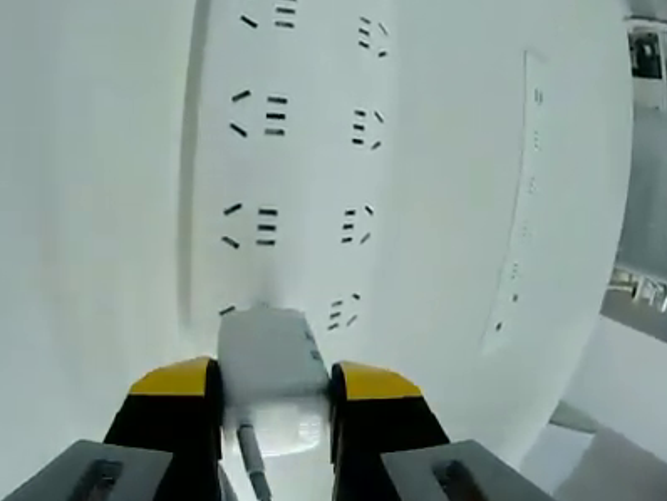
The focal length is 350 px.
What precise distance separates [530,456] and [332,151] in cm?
125.5

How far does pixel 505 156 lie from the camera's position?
0.897ft

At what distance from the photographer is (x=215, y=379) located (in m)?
0.10

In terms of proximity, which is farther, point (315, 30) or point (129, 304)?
point (129, 304)

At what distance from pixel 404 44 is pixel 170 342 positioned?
220mm

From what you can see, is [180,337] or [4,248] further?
[180,337]

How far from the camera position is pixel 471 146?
0.24m

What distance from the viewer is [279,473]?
0.25 m

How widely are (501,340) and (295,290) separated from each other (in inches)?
12.47

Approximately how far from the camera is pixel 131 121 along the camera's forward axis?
0.417 feet

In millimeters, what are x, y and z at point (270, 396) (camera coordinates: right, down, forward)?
(-17, 43, 96)

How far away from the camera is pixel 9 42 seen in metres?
0.08

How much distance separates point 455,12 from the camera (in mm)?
202

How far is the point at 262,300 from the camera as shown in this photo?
0.16 m

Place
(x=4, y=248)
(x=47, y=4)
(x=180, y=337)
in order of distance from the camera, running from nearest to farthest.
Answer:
(x=47, y=4) → (x=4, y=248) → (x=180, y=337)

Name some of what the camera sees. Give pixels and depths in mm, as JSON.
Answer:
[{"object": "white power strip", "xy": [289, 138], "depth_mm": 140}, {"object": "white charger", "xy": [274, 371], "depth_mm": 105}]

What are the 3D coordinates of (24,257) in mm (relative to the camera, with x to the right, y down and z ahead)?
(-140, 8, 116)

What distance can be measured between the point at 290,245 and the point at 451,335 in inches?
8.37
